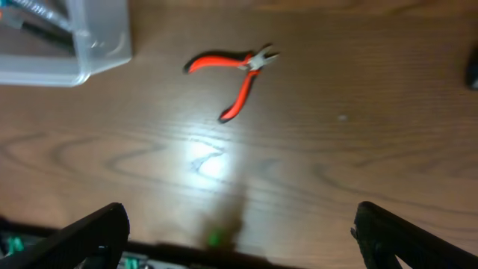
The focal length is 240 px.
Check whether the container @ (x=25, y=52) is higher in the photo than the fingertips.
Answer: Yes
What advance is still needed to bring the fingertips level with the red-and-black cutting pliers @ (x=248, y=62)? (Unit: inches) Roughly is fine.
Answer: About 9 in
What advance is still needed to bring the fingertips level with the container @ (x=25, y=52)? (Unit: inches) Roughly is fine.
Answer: About 11 in
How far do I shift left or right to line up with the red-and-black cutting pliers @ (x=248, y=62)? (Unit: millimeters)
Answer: 12 mm to the right
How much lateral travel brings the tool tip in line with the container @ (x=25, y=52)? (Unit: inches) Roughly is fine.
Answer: 11 in to the left
